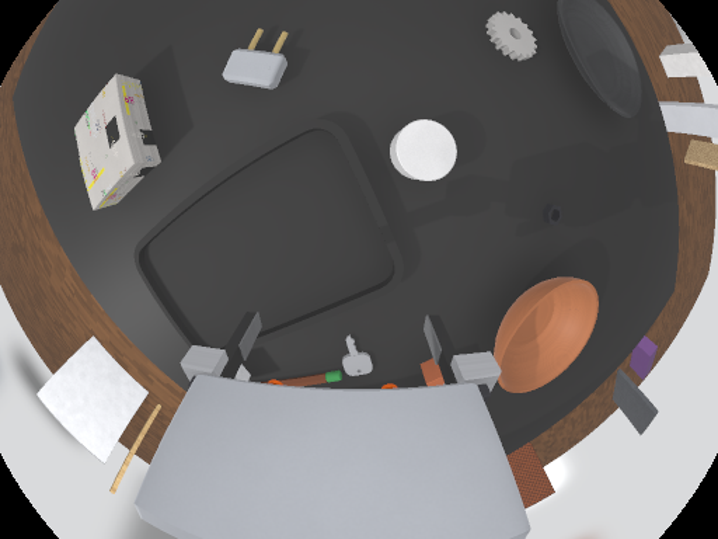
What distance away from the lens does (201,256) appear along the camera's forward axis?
0.548ft

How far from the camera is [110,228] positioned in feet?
0.507

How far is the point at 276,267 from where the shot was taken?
0.173m

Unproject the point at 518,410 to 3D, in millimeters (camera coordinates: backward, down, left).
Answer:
(-267, 200, -226)

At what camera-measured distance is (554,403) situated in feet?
0.904

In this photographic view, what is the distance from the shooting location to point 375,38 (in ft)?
0.383

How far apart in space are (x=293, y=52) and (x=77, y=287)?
1.939 metres

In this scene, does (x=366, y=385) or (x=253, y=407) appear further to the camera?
(x=366, y=385)

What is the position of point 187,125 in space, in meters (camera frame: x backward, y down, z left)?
(-0.132, -0.105, 0.126)

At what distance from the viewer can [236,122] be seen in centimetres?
13.6

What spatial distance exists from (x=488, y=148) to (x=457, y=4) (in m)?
0.122

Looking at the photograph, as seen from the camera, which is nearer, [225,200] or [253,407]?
[253,407]

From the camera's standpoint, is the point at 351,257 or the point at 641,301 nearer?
the point at 351,257

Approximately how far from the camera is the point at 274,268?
0.173 metres

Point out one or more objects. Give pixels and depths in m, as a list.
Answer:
- gear (504, 38): 0.104 m
- key (356, 360): 0.206 m
- box (121, 145): 0.103 m
- plug (257, 65): 0.111 m
- cylinder (424, 150): 0.126 m
- bowl (544, 333): 0.204 m

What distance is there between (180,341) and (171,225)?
0.401 feet

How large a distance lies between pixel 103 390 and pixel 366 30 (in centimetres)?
206.2

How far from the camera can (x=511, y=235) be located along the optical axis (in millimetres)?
171
